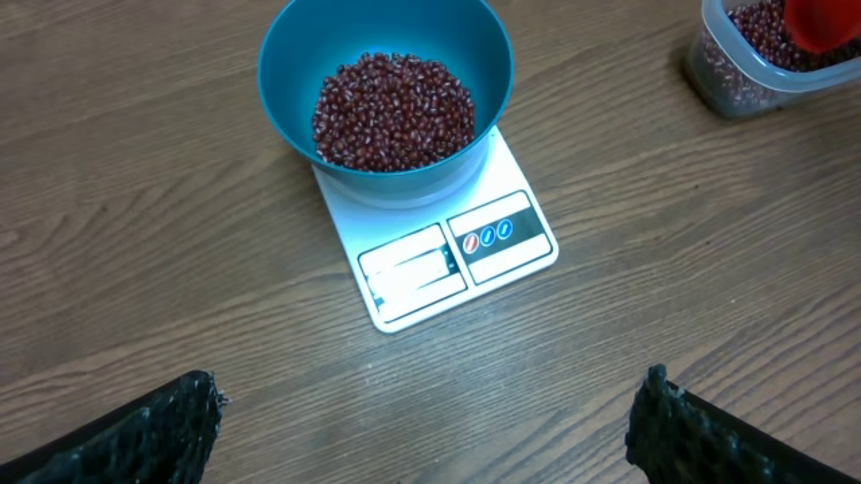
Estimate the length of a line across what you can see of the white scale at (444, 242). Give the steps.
True size ≈ 15.0 cm
Opposite edges: (346, 253), (527, 184)
Size in the image = sqrt((527 - 346)^2 + (253 - 184)^2) = 194 px
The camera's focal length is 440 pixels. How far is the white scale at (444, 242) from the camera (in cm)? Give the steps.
Distance = focal length * true size / size in the image = 440 * 15.0 / 194 = 34.0 cm
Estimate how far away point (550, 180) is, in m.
0.372
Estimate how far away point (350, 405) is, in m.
0.311
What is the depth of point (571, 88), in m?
0.403
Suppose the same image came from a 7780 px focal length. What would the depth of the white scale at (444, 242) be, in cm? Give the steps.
Distance = focal length * true size / size in the image = 7780 * 15.0 / 194 = 601.5 cm
